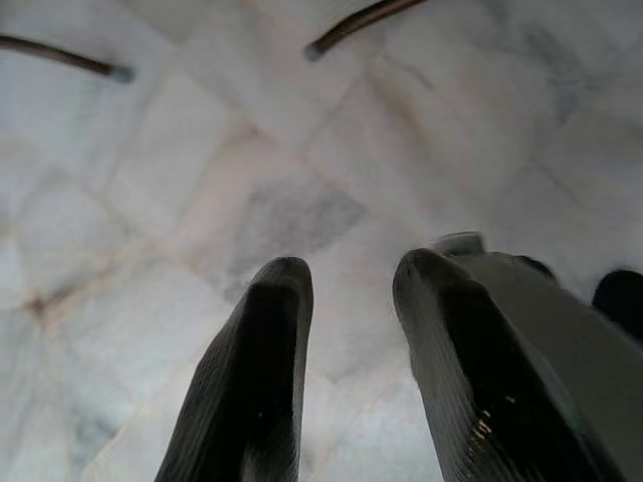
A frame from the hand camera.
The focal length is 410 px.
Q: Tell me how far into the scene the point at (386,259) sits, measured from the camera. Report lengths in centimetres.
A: 63.2 centimetres.
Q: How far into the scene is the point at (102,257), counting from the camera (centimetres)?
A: 72.3 centimetres.
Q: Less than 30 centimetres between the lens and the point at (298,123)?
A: No.
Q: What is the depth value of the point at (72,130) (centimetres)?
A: 80.3 centimetres.
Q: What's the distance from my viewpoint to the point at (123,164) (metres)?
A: 0.745 metres.
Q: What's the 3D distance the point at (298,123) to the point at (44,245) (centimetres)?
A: 53.3 centimetres.
